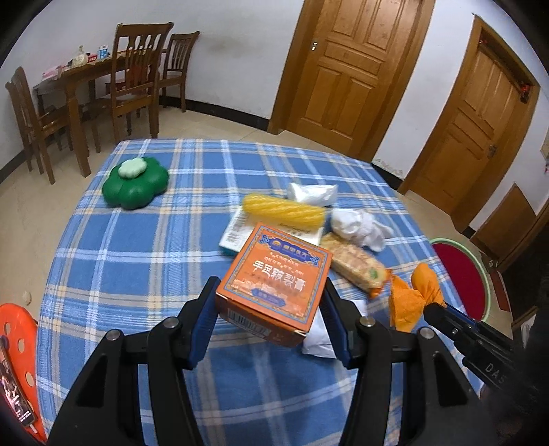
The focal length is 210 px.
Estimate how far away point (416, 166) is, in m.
1.483
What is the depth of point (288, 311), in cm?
8.3
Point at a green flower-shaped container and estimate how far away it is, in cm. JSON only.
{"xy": [136, 192], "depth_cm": 20.7}
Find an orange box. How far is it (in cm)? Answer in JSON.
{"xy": [269, 293], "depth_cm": 8.7}
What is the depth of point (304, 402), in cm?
12.5
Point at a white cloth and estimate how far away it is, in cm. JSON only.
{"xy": [357, 226], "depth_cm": 22.7}
